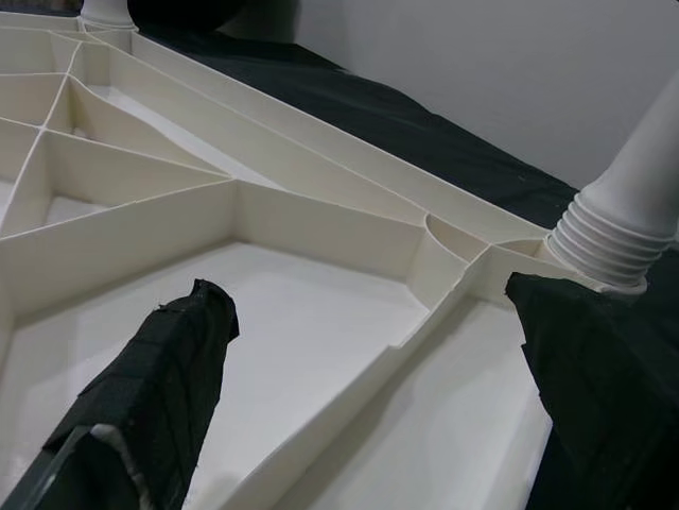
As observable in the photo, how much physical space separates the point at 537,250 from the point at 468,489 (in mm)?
150

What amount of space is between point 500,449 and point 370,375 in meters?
0.06

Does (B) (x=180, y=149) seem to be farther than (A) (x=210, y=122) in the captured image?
No

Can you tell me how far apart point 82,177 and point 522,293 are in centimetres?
22.1

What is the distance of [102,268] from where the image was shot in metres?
0.18

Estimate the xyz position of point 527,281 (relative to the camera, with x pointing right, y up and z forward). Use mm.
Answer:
(43, -6, 98)

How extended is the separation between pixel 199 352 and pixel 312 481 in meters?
0.07

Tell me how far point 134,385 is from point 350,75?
29.02 inches

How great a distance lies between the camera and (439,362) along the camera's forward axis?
19.0 centimetres

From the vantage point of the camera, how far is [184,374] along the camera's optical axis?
0.238ft

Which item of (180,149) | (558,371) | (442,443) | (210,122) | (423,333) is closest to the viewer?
(558,371)

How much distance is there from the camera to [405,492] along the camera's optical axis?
0.447 ft

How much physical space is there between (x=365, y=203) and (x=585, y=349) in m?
0.19

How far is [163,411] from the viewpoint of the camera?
66mm

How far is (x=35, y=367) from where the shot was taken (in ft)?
0.48

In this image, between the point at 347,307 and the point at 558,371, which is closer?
the point at 558,371

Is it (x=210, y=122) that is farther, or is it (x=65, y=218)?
(x=210, y=122)

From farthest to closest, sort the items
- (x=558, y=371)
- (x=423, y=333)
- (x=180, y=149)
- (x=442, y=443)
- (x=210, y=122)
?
(x=210, y=122) > (x=180, y=149) > (x=423, y=333) > (x=442, y=443) > (x=558, y=371)

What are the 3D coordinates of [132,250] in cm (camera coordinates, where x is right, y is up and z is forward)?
(-9.2, 0.2, 19.0)

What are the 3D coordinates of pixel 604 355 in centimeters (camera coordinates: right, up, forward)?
(4.3, -1.6, 7.0)

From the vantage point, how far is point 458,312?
224 millimetres

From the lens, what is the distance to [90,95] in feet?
0.91

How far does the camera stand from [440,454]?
0.15 meters
